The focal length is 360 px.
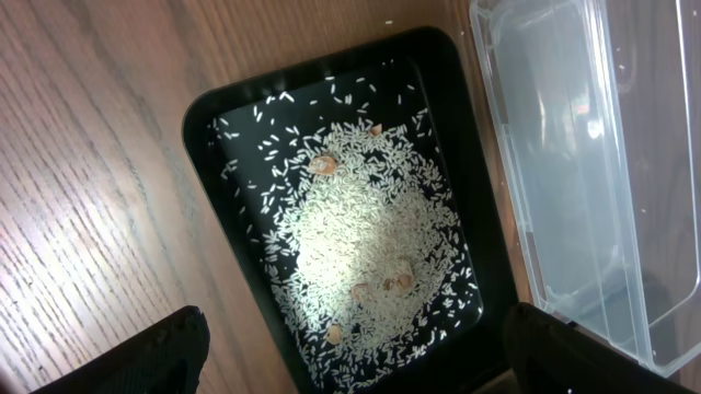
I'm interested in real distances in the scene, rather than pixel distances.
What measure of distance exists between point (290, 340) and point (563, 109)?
31.7 cm

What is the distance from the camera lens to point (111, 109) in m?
0.221

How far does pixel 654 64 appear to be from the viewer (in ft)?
1.198

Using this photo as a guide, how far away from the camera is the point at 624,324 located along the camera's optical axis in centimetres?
28.5

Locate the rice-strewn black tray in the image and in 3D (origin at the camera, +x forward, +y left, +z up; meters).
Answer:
(223, 217), at (0.241, 0.088, -0.013)

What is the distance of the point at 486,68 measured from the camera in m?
0.300

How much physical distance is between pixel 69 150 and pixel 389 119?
0.703ft

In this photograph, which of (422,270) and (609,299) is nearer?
(422,270)

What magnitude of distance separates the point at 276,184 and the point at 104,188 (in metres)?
0.108

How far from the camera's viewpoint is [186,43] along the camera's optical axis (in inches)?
9.00

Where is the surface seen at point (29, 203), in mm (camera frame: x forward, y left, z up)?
(214, 197, -3)

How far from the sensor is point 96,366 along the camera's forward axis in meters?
0.061

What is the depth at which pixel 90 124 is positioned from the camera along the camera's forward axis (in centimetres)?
21.8

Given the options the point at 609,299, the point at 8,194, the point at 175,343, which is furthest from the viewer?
the point at 609,299

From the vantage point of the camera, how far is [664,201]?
1.311 feet

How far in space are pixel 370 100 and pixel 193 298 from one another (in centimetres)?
19.5

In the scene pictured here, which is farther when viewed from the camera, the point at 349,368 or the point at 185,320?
the point at 349,368

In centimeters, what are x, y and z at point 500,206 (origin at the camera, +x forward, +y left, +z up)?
(32.5, -13.4, -0.8)
